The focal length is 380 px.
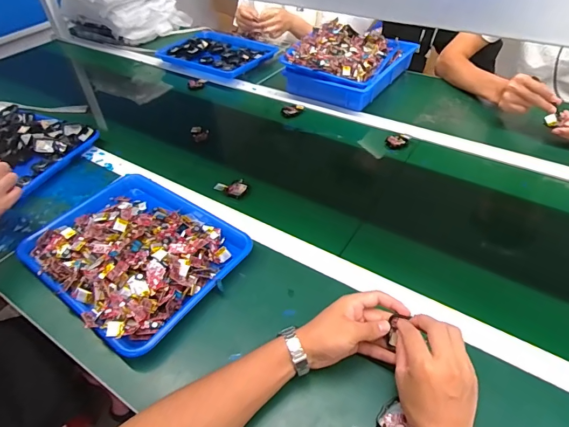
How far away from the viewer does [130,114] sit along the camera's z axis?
1.635 meters

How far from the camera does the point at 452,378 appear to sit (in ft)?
1.188

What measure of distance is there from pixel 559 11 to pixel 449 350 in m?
0.311

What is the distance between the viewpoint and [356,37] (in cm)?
100.7

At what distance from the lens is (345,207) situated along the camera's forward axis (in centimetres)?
180.2

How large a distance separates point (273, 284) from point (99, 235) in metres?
0.289

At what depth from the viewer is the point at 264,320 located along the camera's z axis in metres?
0.525

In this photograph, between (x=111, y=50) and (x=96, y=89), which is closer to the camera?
(x=111, y=50)

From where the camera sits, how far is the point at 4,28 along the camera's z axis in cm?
162.6

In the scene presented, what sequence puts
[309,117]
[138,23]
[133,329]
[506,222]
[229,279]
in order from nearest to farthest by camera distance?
[133,329]
[229,279]
[309,117]
[506,222]
[138,23]

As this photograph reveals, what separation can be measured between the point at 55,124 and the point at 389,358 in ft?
2.852

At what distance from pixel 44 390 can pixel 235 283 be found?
404mm

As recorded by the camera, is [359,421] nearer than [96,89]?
Yes

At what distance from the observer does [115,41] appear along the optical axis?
4.063 ft

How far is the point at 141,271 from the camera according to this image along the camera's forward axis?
21.45 inches

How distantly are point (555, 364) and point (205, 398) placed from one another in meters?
0.443

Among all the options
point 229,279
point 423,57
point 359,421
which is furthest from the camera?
point 423,57

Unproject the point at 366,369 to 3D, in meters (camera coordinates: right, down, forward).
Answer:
(0.105, 0.200, 0.481)

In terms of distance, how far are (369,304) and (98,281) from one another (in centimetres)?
37.4

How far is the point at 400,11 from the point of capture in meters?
0.337

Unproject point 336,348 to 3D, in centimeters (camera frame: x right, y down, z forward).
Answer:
(6.0, 15.6, 43.5)

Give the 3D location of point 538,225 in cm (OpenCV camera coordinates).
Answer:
(73.0, 3.5, 108.2)

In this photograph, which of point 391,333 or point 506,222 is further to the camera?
point 506,222
